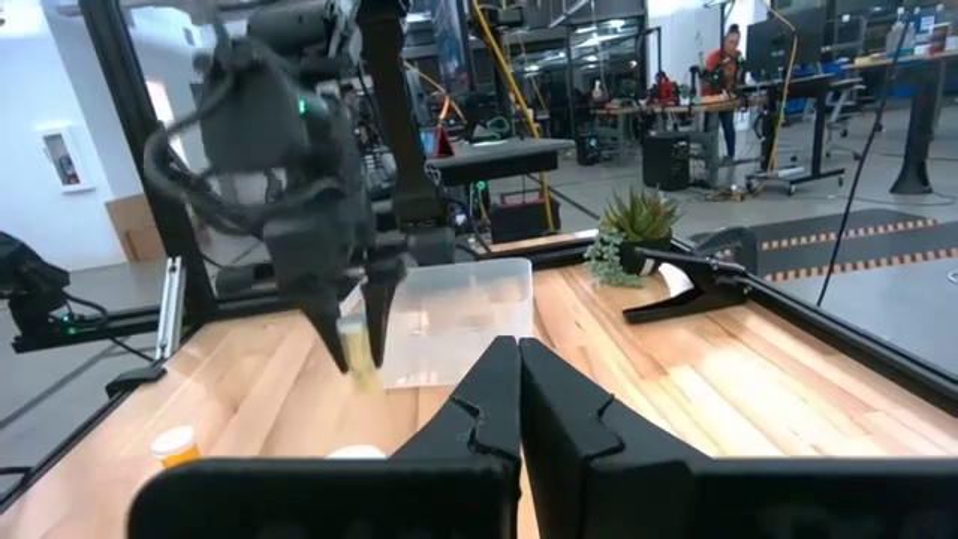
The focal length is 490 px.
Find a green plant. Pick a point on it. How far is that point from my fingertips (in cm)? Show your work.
Where the fingertips would meet: at (522, 354), depth ≈ 10.9 cm
Green plant: at (644, 214), depth ≈ 64.3 cm
Ahead = object depth − fingertip depth = 64.3 − 10.9 = 53.4 cm
Right of the fingertips ≈ 21.4 cm
Down from the fingertips ≈ -9.4 cm
Total distance = √(ahead² + right² + down²) = √(53.4² + 21.4² + (-9.4)²) = 58.3 cm
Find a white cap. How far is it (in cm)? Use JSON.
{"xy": [177, 439], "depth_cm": 33.7}
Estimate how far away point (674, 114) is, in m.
4.623
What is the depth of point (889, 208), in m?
3.605
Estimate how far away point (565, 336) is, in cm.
54.2
